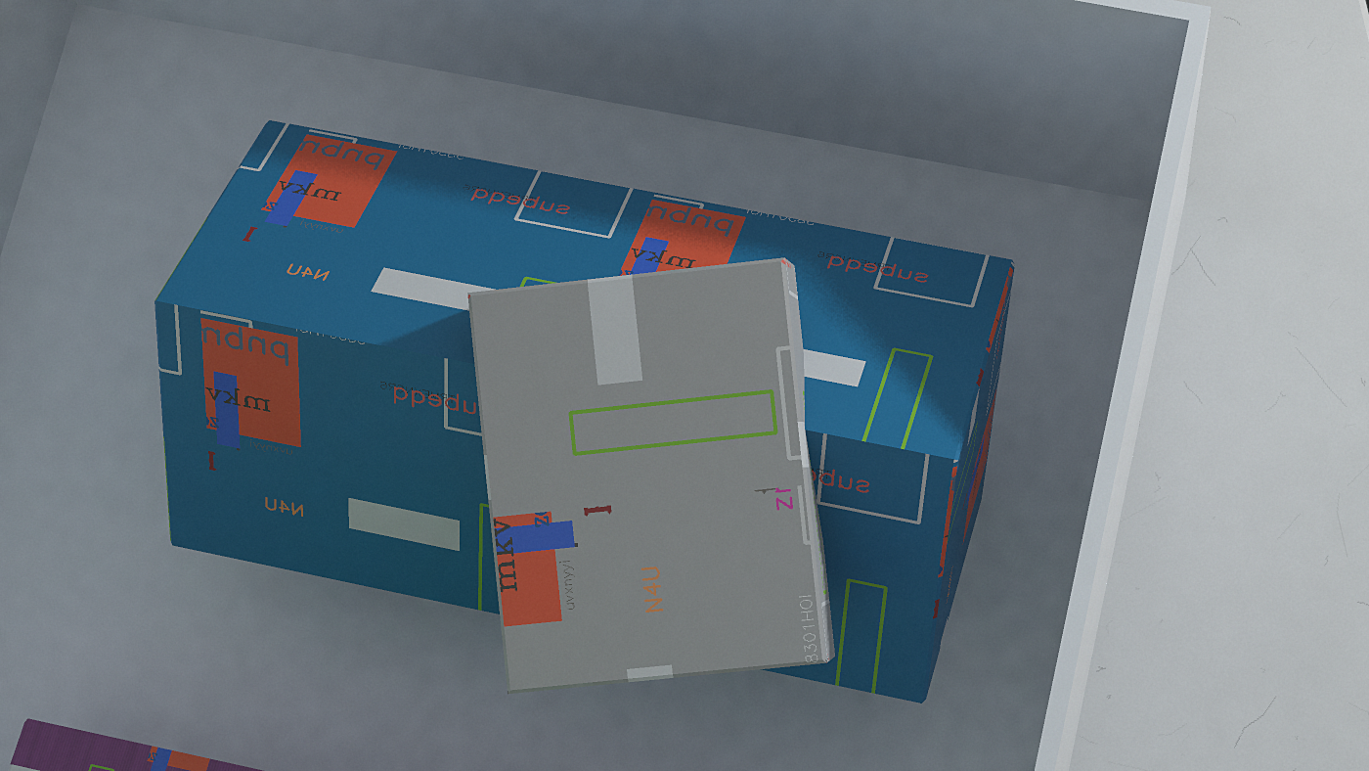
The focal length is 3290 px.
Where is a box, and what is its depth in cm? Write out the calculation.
Pixel: (650, 476)
Opposite edges: (631, 275), (671, 677)
Size in pixels = √((671 − 631)² + (677 − 275)²) = 404 px
Actual size ≈ 8.7 cm
Distance from the camera = focal length × actual size / size in pixels = 3290 × 8.7 / 404 = 70.8 cm
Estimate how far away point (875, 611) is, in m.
0.739
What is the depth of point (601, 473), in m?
0.709
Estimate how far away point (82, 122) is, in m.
0.863
